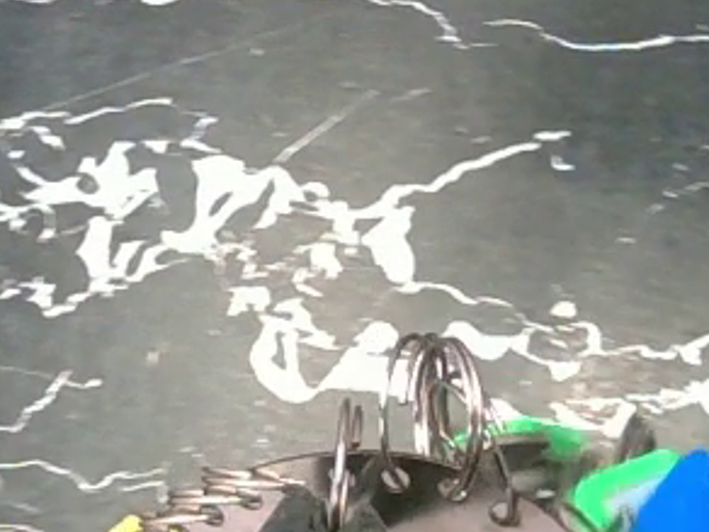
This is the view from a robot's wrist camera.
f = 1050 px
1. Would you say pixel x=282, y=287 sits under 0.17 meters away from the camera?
Nope
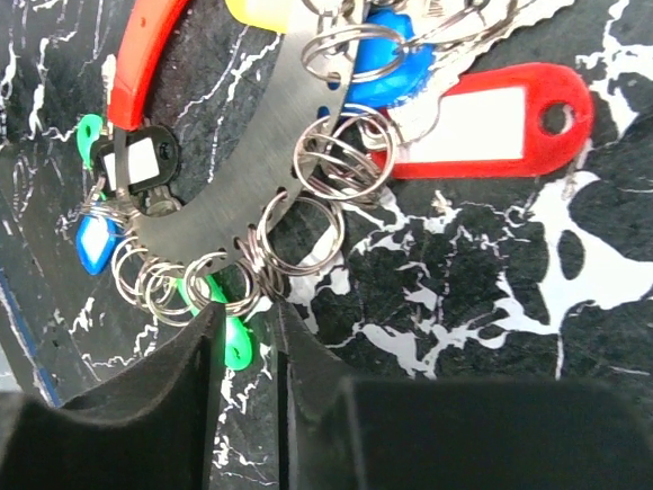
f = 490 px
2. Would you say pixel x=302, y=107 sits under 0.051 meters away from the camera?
Nope
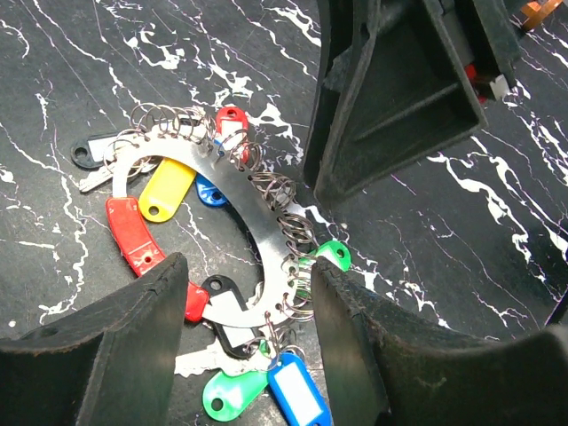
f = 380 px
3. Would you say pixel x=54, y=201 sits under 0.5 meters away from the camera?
Yep
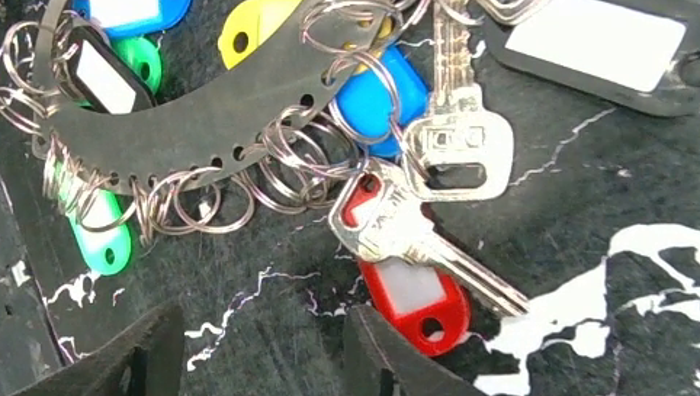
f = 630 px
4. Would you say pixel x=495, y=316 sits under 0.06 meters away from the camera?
Nope
